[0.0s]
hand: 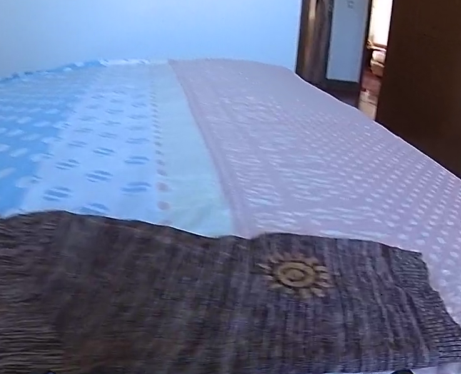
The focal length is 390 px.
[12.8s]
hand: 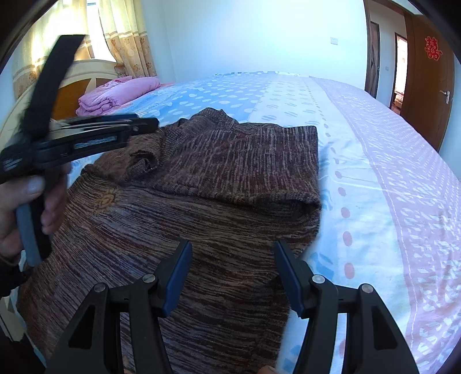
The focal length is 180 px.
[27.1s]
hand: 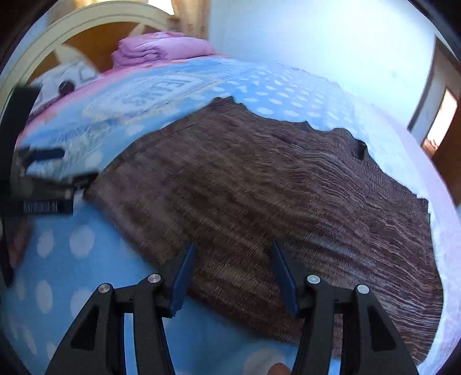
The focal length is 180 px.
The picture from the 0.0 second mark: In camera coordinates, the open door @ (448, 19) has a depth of 190.5 centimetres.
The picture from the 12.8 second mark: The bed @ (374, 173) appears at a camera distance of 19.1 centimetres.
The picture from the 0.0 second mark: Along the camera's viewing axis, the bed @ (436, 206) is 41.8 centimetres out.
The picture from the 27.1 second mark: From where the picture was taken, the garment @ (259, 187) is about 15.1 centimetres away.
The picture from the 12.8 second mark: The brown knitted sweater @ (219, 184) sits 19.0 centimetres from the camera.
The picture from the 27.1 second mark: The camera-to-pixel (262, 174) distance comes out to 16.2 centimetres.
